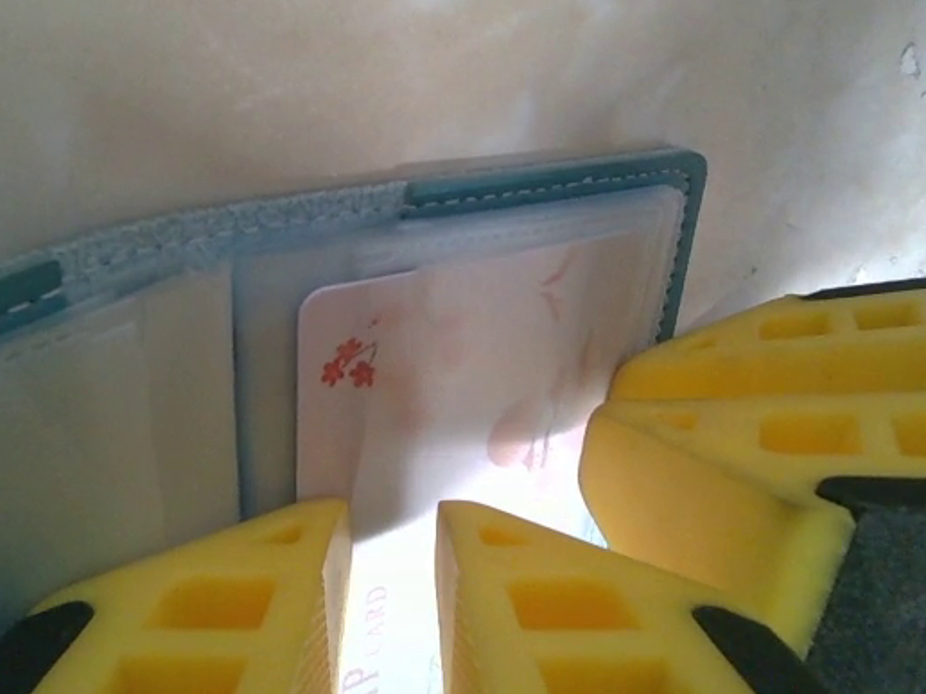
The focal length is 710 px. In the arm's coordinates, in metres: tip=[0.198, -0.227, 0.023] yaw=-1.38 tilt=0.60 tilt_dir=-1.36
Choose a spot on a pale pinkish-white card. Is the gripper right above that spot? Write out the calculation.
Pale pinkish-white card: at (454, 377)
Going straight down, the gripper lands at: (382, 523)
Offset right in the image ≈ 0.012 m
Offset up in the image ≈ 0.019 m
Image right, in the arm's axes = (cos(yaw), sin(yaw)) = (cos(-1.38), sin(-1.38)) = (0.190, -0.982)
Image up, in the arm's axes = (-sin(yaw), cos(yaw)) = (0.982, 0.190)
Move = offset right · image right + offset up · image up = 0.012 · (0.190, -0.982) + 0.019 · (0.982, 0.190) = (0.021, -0.008) m
Target = tip + move = (0.198, -0.227) + (0.021, -0.008) = (0.219, -0.235) m
Length of the move = √(0.021² + (-0.008)²) = 0.022 m
Lined up (within 0.02 m)? 0.022 ≥ 0.02, so no
